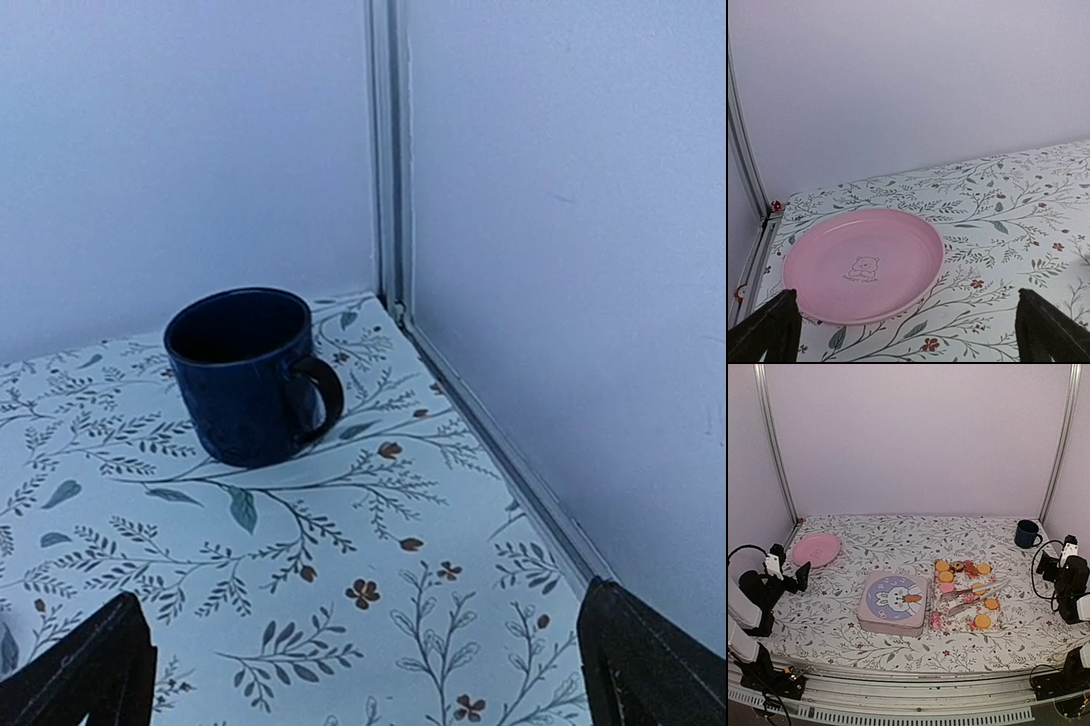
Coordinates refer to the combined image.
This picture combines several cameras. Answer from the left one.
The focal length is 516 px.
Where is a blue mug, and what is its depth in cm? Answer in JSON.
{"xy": [245, 374], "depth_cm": 27.0}
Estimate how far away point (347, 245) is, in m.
0.51
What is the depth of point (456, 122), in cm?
35.9
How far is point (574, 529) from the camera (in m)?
0.27
